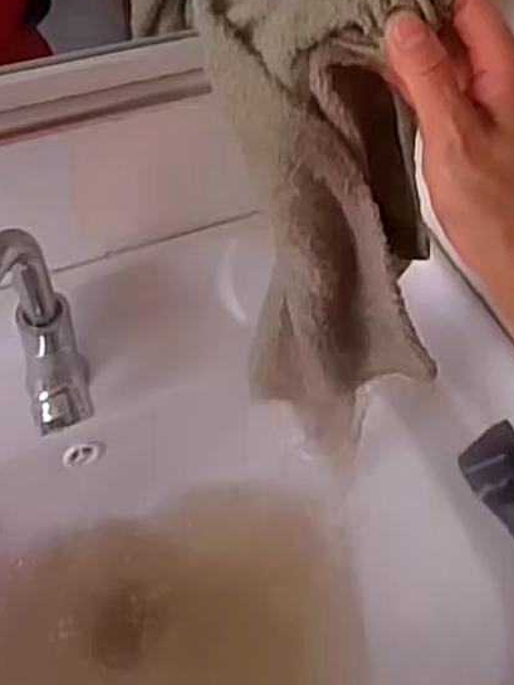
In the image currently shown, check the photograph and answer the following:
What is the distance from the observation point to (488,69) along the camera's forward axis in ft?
0.994

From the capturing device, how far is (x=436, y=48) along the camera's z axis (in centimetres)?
29.9

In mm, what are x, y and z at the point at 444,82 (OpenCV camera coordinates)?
(73, -100, 298)

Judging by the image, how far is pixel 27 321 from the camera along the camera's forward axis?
0.637m

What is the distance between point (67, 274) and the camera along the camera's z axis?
0.700m

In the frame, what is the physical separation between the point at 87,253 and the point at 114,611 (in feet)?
0.959

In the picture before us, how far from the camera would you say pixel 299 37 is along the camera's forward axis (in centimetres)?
31.7

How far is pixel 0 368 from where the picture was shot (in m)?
0.699

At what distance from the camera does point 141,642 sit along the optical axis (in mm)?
729

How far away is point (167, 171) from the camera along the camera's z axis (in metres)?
0.691

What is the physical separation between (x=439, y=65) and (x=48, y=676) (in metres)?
0.581

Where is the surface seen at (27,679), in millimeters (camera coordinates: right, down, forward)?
(-167, 239, 705)

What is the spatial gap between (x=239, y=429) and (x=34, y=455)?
0.206m

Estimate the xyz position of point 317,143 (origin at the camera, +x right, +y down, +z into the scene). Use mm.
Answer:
(27, -89, 352)

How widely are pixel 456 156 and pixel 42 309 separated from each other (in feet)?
1.333

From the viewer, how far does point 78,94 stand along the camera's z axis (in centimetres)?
44.3
